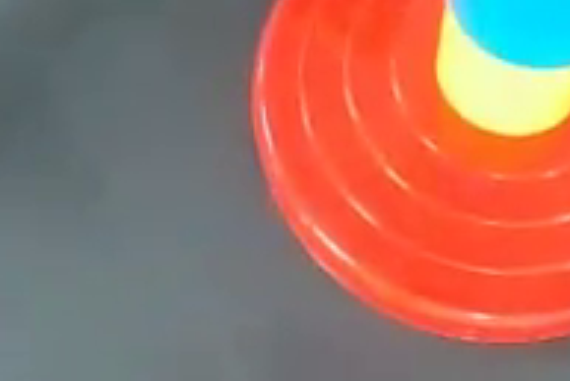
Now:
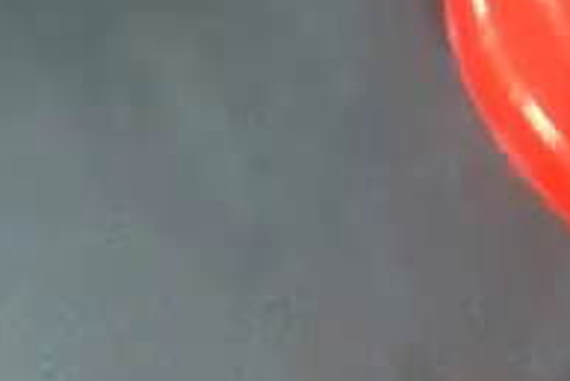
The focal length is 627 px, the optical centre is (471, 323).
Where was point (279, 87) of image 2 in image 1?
[144, 220]
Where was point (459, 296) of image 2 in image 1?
[285, 367]
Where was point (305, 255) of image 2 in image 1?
[174, 347]
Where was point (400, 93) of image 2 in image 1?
[230, 217]
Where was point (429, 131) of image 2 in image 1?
[253, 244]
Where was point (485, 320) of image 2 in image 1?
out of view
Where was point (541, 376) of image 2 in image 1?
out of view
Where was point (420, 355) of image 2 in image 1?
out of view
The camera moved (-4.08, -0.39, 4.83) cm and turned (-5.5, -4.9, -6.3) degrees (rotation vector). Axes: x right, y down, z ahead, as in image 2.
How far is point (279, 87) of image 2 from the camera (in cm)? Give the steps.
In image 1: (144, 220)
Lens distortion: too large to triangulate
Depth ~ 15.1 cm
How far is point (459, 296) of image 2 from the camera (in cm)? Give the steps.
In image 1: (285, 367)
Lens distortion: too large to triangulate
Depth ~ 15.5 cm
